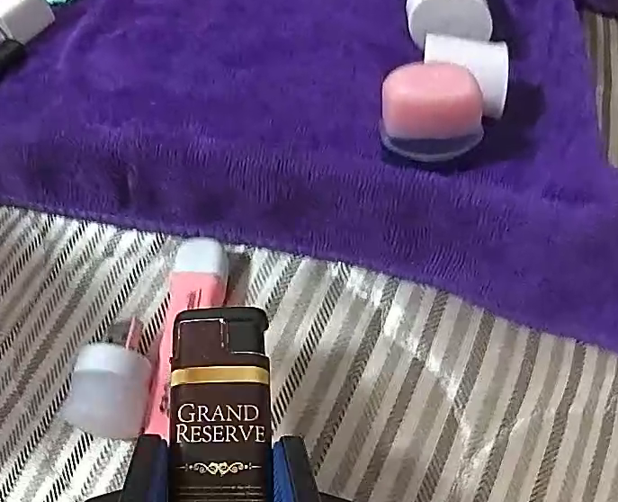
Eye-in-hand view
Tell which is farther away: the spot at (582, 170) or the spot at (265, 54).

My answer is the spot at (265, 54).

how far between the spot at (427, 152) and the spot at (255, 337)
No need to be exact.

It comes to 94mm.

I'm trying to tell which is farther from the camera, the spot at (427, 152) or the spot at (369, 452).

The spot at (427, 152) is farther.

What's the depth of the spot at (51, 386) in this frame? No need to be exact.

Close to 158mm.

The spot at (591, 227) — depth? No need to be exact.

138mm, roughly.

